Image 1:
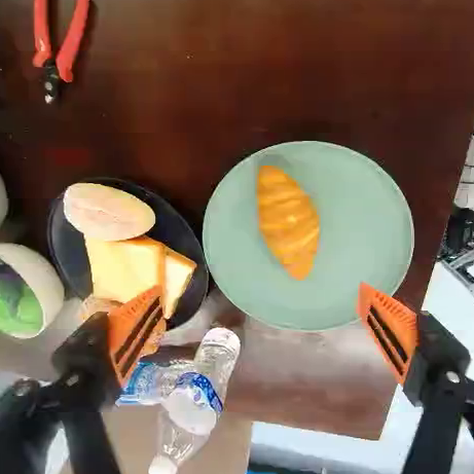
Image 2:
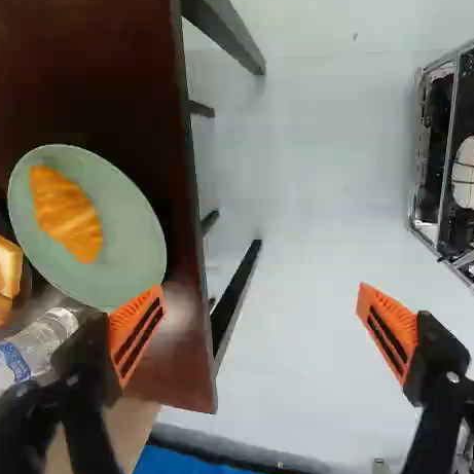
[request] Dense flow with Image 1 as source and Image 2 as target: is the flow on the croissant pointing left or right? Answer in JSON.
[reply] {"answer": "left"}
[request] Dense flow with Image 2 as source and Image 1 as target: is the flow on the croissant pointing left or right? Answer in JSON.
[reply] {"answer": "right"}
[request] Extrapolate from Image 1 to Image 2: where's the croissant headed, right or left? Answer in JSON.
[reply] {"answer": "left"}
